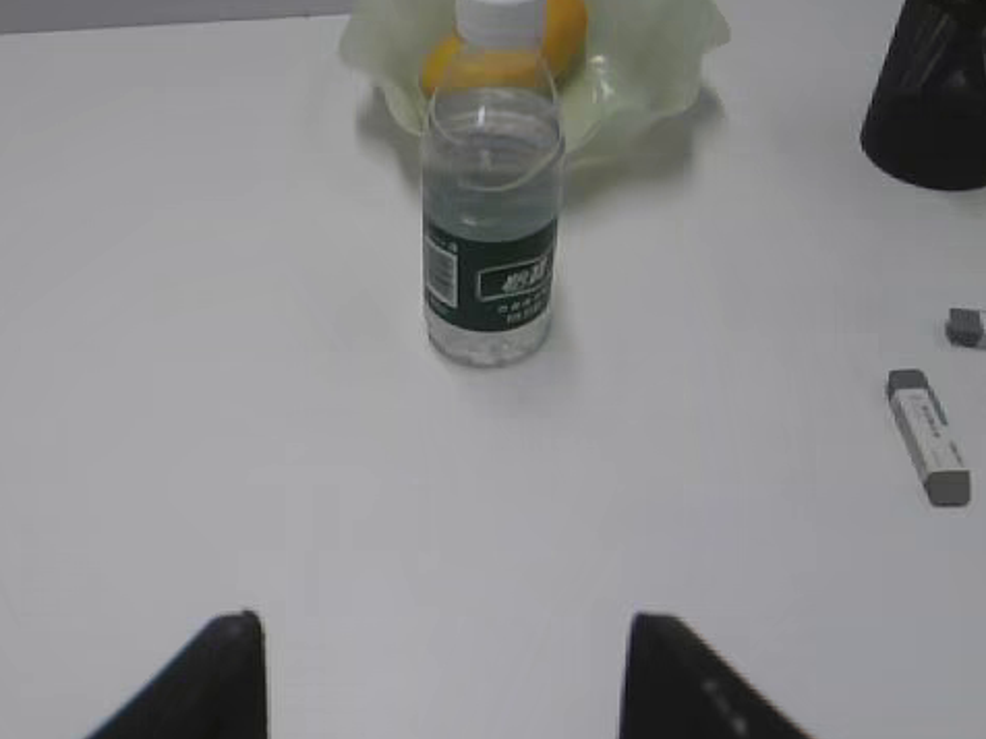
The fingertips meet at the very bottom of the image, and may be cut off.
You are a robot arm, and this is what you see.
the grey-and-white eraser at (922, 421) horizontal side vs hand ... Right.
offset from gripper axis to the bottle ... Right by 2.4cm / up by 3.0cm.
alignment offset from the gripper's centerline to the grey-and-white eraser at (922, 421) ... Right by 20.7cm / down by 8.2cm.
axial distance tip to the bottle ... 30.5cm.
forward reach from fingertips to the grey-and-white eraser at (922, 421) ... 30.4cm.
